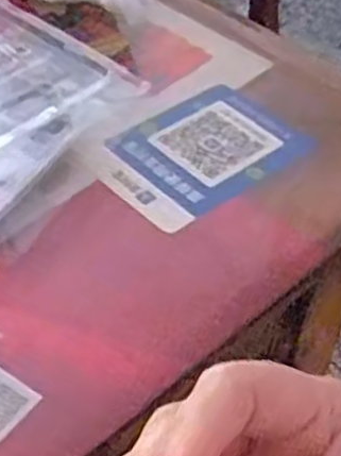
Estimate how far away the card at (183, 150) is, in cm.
47.3
